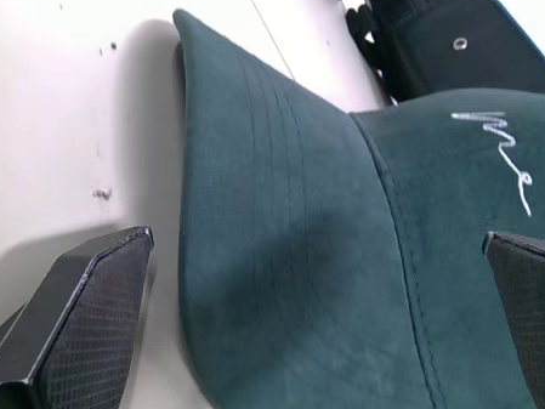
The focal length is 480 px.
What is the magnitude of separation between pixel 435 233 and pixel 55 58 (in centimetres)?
13.8

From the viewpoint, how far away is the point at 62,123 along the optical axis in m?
0.11

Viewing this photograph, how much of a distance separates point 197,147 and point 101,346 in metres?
0.06

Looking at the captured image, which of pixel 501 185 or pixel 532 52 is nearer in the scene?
pixel 501 185

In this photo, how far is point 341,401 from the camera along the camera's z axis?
0.13 meters

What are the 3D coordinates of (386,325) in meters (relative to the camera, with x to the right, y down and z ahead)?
(0.035, 0.037, 0.149)

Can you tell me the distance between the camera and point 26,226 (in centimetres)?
8.8

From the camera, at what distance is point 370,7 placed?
52.9cm

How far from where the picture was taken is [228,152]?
131mm

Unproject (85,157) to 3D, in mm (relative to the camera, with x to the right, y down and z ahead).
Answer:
(-43, -11, 108)

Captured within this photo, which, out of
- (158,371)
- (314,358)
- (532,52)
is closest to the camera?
(158,371)

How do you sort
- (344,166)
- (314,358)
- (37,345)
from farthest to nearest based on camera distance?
(344,166), (314,358), (37,345)

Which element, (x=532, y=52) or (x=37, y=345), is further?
(x=532, y=52)

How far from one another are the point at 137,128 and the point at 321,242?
0.06 meters

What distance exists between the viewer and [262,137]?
14.5cm

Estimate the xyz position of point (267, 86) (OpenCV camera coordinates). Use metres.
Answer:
(-0.002, -0.039, 0.162)

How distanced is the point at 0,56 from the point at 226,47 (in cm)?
7.3

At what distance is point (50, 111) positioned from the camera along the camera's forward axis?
4.12 inches

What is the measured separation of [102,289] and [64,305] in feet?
0.03

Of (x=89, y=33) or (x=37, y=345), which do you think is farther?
(x=89, y=33)

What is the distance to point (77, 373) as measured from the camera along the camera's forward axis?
0.06 metres

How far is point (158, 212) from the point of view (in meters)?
0.12

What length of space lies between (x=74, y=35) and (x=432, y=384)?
0.483 feet
